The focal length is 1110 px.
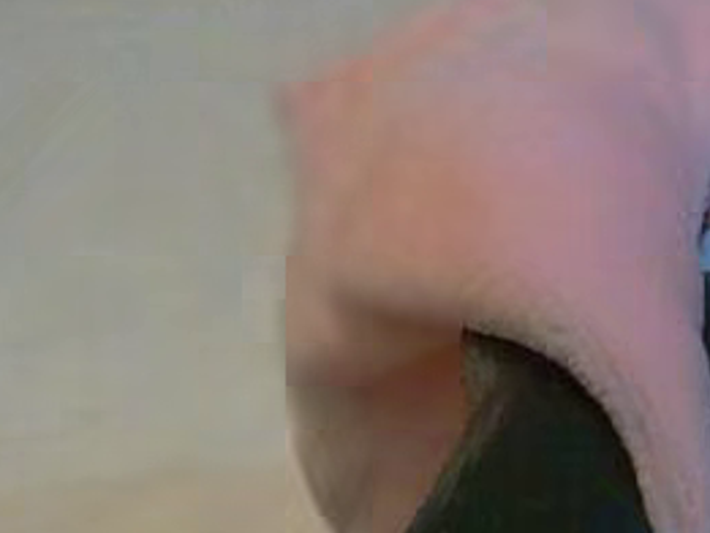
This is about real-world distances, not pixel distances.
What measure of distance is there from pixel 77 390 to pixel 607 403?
0.50 meters

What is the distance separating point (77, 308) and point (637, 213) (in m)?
0.56

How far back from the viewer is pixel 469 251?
0.261 feet

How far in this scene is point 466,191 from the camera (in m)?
0.09

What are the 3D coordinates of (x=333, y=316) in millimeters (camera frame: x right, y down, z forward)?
(-2, 5, 102)

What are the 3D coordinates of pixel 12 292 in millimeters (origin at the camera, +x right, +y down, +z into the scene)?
(-180, 13, 637)

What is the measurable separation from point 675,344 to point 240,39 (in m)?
0.95

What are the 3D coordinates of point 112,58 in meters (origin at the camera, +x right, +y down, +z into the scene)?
(-0.198, -0.174, 0.971)

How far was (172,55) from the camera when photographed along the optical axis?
957mm

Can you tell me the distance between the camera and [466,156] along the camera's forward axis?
9.1cm

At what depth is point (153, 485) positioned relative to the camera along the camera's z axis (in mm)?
477

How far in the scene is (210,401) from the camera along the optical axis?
1.725ft

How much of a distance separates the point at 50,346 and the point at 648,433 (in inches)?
21.52

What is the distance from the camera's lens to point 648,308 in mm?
69

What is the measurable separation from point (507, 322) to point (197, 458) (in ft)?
1.41

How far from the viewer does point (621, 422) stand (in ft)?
0.21

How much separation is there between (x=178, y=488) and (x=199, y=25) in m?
0.64

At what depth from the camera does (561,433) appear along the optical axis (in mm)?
66
